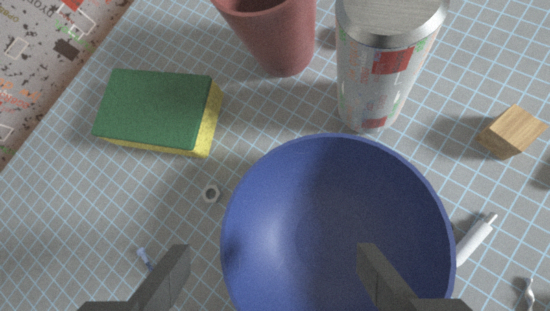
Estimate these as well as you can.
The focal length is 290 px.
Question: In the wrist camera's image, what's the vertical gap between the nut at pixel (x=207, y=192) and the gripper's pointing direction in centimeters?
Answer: 0.7 cm up.

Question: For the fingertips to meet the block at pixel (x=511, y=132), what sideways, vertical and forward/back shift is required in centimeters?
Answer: 17.2 cm right / 6.5 cm up / 6.0 cm forward.

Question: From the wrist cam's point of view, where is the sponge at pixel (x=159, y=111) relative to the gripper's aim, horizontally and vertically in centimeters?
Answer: 10.5 cm left / 8.2 cm up.

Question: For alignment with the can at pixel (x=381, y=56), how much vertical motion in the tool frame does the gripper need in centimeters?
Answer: 10.5 cm up.

